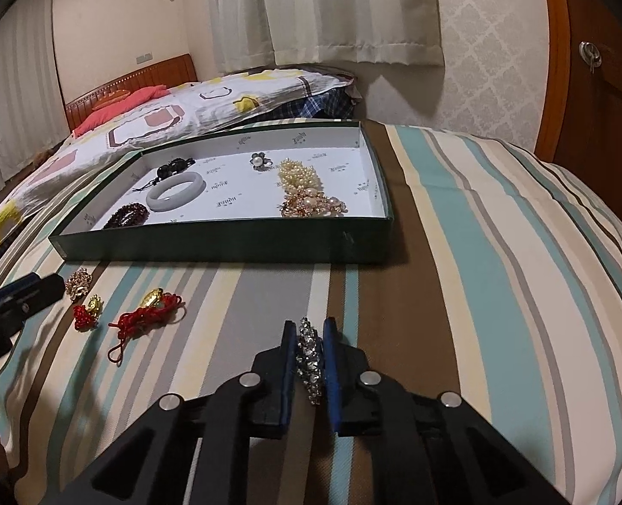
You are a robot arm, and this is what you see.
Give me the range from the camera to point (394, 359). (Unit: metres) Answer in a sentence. That's 0.113 m.
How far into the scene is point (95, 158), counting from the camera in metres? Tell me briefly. 0.507 m or so.
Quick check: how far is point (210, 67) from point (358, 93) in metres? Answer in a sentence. It's about 1.822 m.
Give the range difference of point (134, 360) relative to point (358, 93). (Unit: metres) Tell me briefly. About -0.787 m.
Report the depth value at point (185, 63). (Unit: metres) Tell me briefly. About 1.947 m from the camera.
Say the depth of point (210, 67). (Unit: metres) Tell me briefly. Approximately 1.859 m.
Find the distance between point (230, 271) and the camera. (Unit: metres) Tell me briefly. Roughly 0.165 m.
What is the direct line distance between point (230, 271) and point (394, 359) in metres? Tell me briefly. 0.113 m or so.
